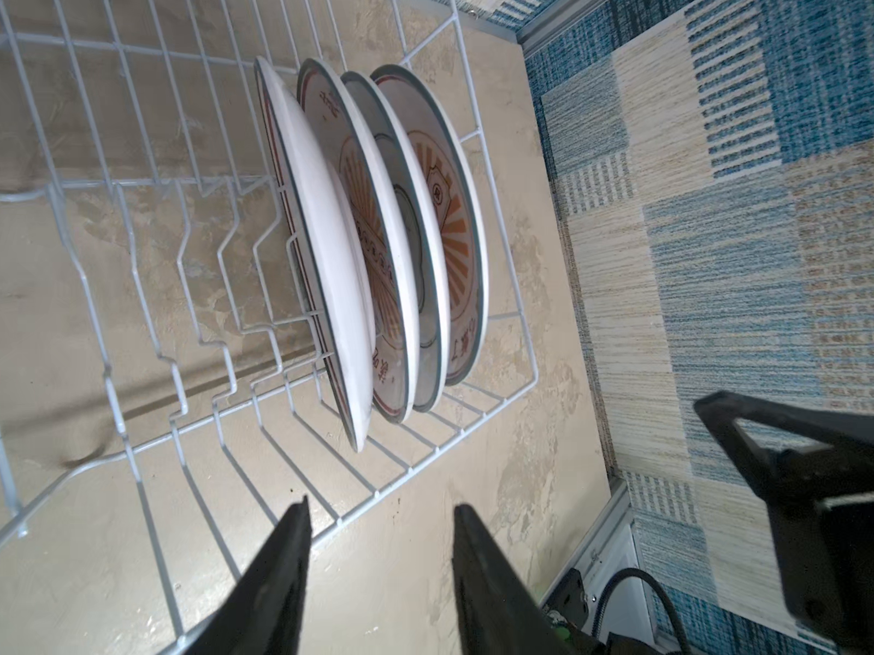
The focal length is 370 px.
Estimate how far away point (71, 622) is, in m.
0.21
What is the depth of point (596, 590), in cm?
55.7
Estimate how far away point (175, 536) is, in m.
0.24
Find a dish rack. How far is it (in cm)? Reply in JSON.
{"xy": [287, 374], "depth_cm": 29.8}
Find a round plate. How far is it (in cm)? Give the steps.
Pixel: (421, 117)
Edge pixels: (407, 69), (477, 356)
Size in pixels = √((477 - 407)² + (356 - 69)²) = 295 px
Physical size ≈ 13.8 cm
Depth = focal length × physical size / size in pixels = 370 × 13.8 / 295 = 17.3 cm
